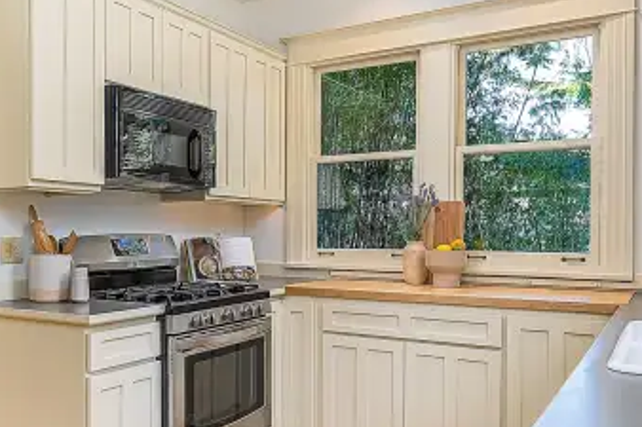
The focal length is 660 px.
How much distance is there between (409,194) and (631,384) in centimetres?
270

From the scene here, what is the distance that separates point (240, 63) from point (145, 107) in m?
0.99

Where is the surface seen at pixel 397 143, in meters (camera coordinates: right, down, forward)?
(0.43, -0.41, 4.04)

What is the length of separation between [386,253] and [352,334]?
75 centimetres

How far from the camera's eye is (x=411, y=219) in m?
3.96

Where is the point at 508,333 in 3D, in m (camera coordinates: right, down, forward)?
(0.80, 0.53, 3.06)

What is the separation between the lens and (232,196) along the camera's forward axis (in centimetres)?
370

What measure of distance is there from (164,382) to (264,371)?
0.76m

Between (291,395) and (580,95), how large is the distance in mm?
2134

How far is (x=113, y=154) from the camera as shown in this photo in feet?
9.02

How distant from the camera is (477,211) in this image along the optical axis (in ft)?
12.6

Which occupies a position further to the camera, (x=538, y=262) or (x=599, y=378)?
(x=538, y=262)

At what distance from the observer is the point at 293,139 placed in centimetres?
425

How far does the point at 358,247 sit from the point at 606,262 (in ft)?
4.27

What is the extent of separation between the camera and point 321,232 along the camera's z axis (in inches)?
166

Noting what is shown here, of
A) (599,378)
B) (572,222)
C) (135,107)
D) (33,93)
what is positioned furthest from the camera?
(572,222)

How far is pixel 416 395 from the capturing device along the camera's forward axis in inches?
127

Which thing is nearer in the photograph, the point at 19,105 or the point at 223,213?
the point at 19,105

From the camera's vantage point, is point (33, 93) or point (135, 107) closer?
point (33, 93)

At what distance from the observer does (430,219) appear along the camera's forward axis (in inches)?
149

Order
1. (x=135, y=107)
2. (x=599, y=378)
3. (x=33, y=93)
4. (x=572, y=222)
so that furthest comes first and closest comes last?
(x=572, y=222), (x=135, y=107), (x=33, y=93), (x=599, y=378)

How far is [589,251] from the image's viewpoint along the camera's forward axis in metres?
3.56

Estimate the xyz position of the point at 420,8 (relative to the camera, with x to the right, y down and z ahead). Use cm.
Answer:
(54, -115, 391)
